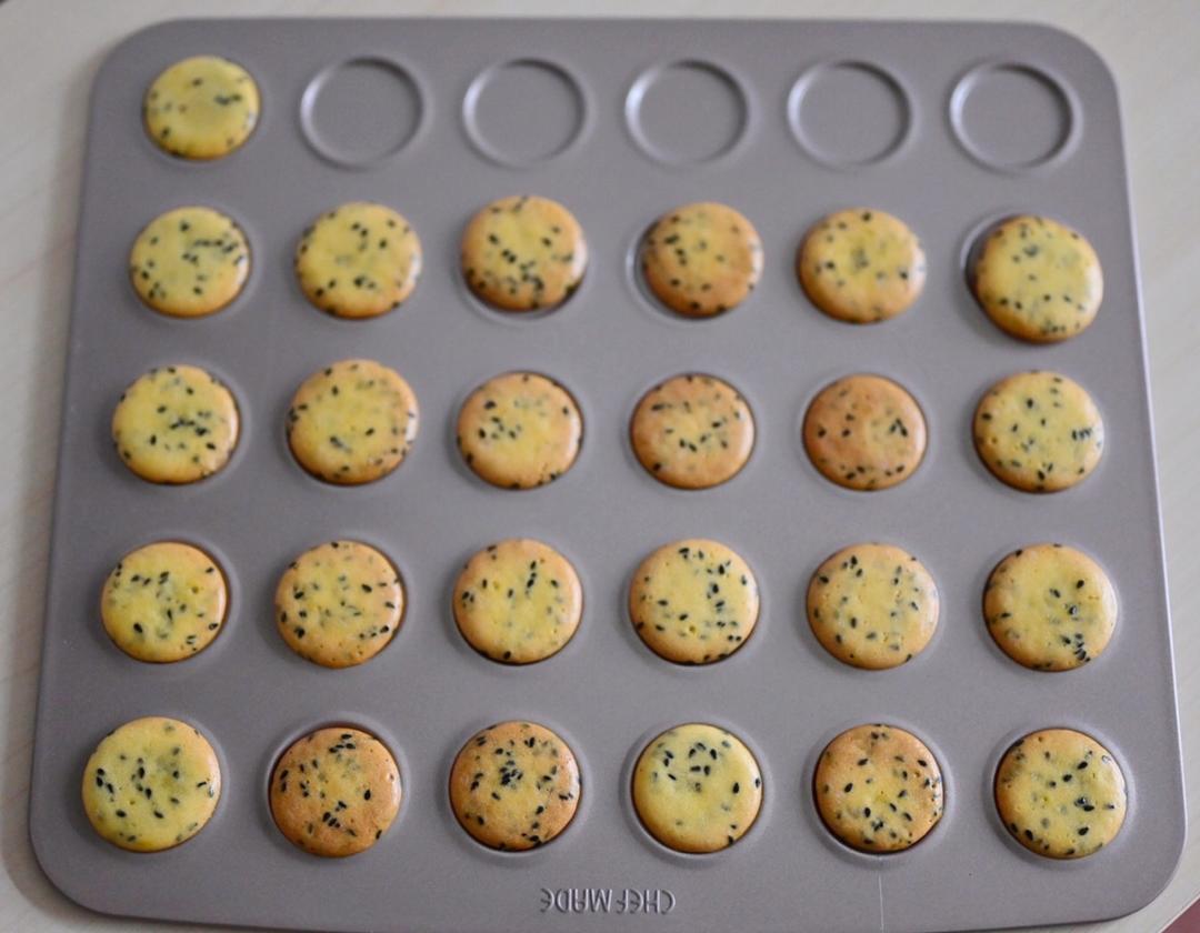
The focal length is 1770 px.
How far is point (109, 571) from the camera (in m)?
0.427
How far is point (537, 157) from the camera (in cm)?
45.6
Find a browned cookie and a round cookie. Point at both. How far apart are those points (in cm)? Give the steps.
Browned cookie: at (351, 422), depth: about 43.1 cm
Round cookie: at (151, 784), depth: about 41.2 cm
Offset across the image: about 9.5 cm
Depth offset = 43.1 - 41.2 = 1.9 cm
Total distance = sqrt(offset across the image^2 + depth offset^2) = sqrt(9.5^2 + 1.9^2) = 9.7 cm
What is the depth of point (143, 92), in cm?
46.1
